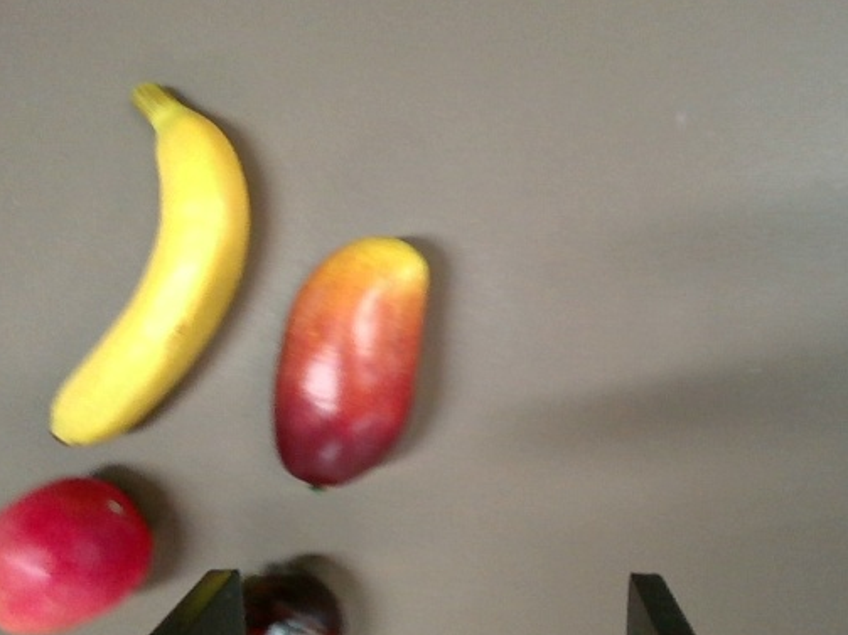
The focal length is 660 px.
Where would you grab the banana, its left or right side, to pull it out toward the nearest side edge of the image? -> Left
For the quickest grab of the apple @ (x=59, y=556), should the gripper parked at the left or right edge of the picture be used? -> Left
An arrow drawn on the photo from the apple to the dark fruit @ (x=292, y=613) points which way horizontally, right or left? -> Right
